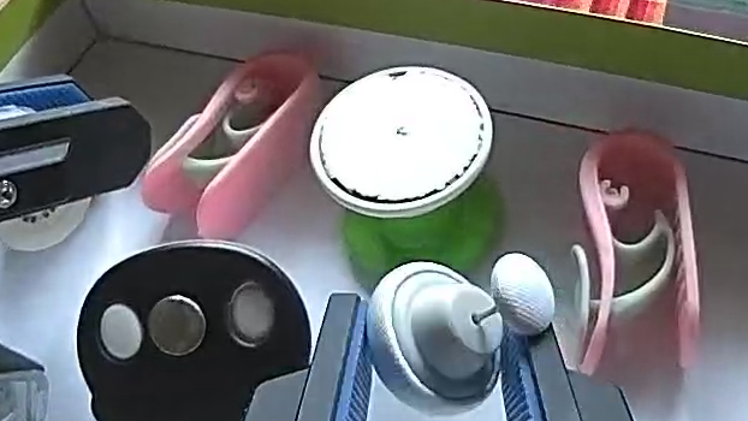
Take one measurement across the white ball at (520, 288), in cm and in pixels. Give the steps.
Real size: about 1.3 cm
Edge pixels: (503, 255), (542, 332)
Apparent size = sqrt((542 - 503)^2 + (332 - 255)^2) = 86 px
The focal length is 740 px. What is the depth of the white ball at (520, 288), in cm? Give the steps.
Distance from the camera = focal length * real size / apparent size = 740 * 1.3 / 86 = 11.2 cm
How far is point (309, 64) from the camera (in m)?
0.173
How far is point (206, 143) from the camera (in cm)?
16.6
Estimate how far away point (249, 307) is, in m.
0.133
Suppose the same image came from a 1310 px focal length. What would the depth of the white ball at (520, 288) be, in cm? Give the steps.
Distance from the camera = focal length * real size / apparent size = 1310 * 1.3 / 86 = 19.8 cm
